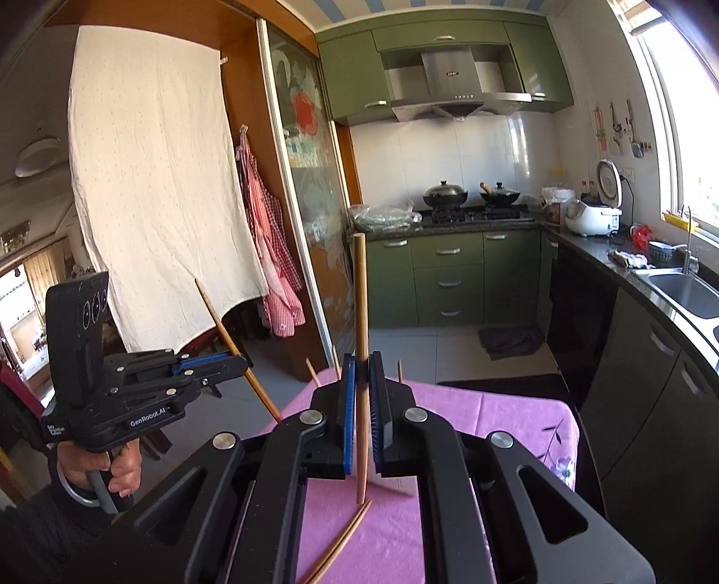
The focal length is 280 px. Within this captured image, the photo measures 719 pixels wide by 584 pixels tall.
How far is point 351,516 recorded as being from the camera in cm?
32.2

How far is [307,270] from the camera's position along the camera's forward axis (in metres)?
1.313

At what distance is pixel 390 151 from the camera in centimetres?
197.6

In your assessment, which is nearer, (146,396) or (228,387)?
(146,396)

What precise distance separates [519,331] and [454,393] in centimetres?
150.9

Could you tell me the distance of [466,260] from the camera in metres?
1.662

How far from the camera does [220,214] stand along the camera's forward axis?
45.99 inches

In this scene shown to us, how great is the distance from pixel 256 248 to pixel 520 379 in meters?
1.599

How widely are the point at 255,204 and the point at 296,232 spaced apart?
25.2 cm

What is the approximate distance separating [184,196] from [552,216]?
1942mm

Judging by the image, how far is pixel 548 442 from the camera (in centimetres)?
34.6

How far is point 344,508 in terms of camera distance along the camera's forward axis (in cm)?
33.7

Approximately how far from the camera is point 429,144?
1.873 m

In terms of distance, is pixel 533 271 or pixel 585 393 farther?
pixel 533 271

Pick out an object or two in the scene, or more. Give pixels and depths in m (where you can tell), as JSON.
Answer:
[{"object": "loose chopsticks", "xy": [346, 539]}, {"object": "green cabinets", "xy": [449, 282], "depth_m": 1.763}]

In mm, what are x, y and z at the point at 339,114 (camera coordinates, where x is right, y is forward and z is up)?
(-125, 1604, 1245)

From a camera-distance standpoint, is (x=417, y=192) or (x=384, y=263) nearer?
(x=384, y=263)

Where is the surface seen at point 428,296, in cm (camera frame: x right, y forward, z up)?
(48.7, 184.5, 0.1)
